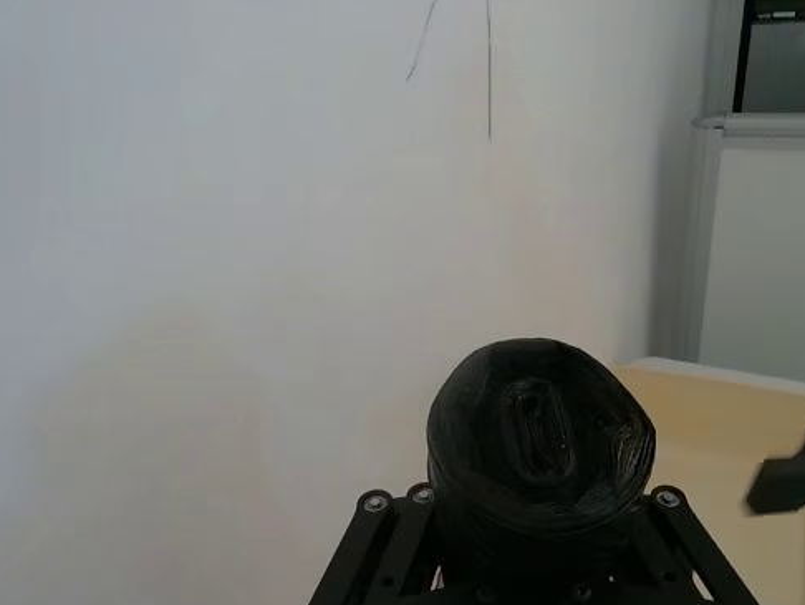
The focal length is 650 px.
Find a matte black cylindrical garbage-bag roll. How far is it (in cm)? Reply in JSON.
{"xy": [540, 441], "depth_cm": 13.1}
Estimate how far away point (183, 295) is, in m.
0.23
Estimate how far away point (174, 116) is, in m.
0.22
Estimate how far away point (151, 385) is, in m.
0.22
